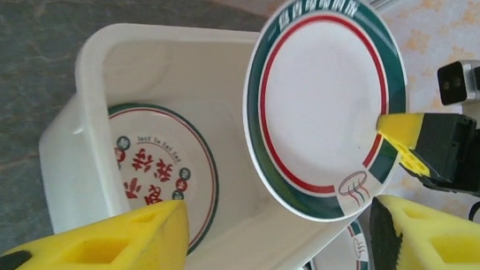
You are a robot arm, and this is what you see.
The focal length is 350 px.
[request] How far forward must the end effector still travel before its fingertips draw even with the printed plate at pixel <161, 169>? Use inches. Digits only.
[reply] 10.1
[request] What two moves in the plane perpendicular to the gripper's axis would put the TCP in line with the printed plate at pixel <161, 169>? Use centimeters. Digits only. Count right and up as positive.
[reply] (-14.1, -19.6)
